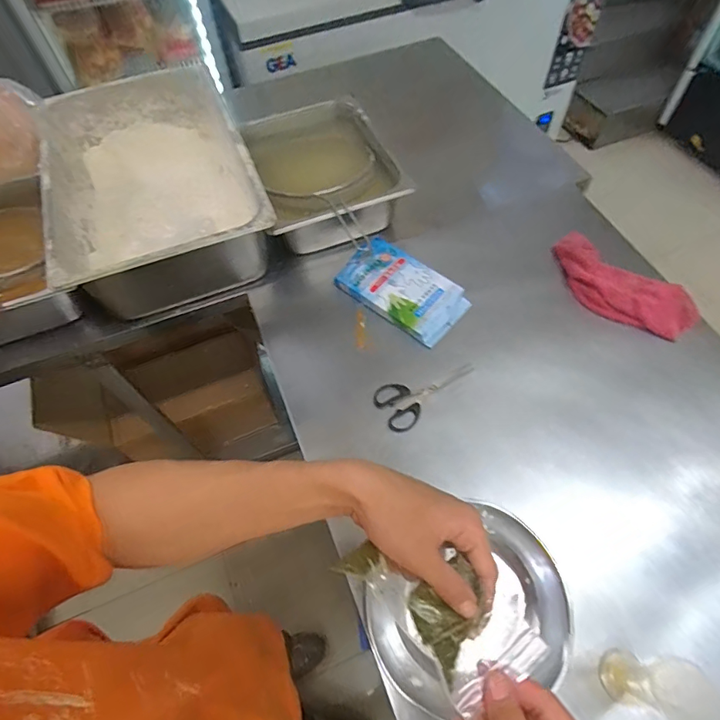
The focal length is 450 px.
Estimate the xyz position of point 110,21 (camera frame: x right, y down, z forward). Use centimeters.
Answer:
(-85.1, -115.4, 154.5)

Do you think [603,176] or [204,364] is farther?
[603,176]

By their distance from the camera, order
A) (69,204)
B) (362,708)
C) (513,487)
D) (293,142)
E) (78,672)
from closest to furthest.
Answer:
1. (78,672)
2. (513,487)
3. (69,204)
4. (293,142)
5. (362,708)

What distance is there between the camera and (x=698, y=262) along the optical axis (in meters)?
1.844

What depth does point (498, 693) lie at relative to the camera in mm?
284

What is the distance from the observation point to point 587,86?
6.824 ft

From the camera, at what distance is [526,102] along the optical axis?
2.061 meters

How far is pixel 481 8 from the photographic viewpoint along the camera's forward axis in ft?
5.385

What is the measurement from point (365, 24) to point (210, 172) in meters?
0.876

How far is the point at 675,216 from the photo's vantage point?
2008 millimetres

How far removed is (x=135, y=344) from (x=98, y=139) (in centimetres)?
50.6

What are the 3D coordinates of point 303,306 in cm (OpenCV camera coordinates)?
(-9.9, -9.3, 78.9)

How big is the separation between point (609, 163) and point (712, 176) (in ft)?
1.730

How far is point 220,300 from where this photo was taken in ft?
2.604

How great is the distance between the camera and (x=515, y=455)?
648mm

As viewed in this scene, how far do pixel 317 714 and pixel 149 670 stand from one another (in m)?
1.017

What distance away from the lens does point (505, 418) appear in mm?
663

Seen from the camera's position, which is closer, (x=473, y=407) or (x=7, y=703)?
(x=7, y=703)

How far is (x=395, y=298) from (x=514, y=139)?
46.6cm

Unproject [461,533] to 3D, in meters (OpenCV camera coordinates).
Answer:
(0.073, 0.125, 0.326)

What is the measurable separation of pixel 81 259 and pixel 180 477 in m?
0.639

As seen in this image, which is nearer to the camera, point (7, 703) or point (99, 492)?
point (7, 703)

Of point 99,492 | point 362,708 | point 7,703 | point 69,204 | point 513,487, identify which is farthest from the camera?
point 362,708
